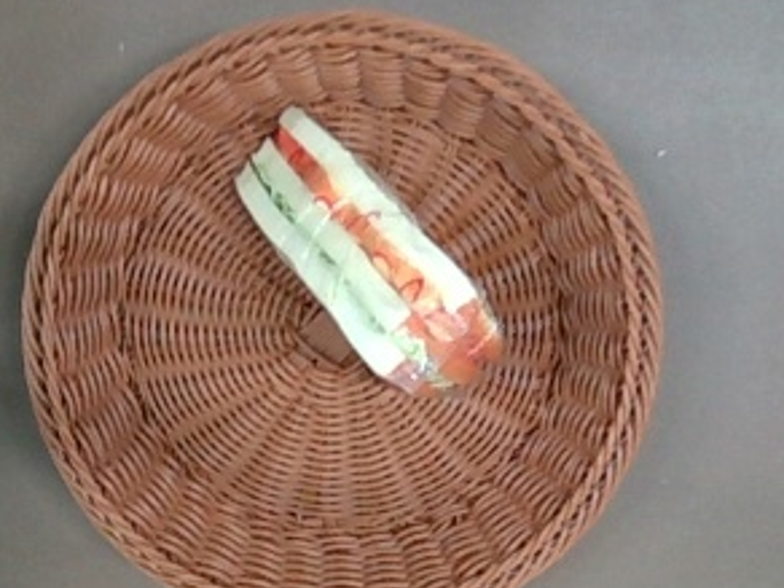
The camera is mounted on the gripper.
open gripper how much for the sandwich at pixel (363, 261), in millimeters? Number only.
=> 51
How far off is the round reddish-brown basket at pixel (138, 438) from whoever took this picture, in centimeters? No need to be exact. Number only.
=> 54
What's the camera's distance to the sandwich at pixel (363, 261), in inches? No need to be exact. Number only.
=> 17
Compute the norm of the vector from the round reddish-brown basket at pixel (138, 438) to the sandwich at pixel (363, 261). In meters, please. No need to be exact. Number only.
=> 0.18
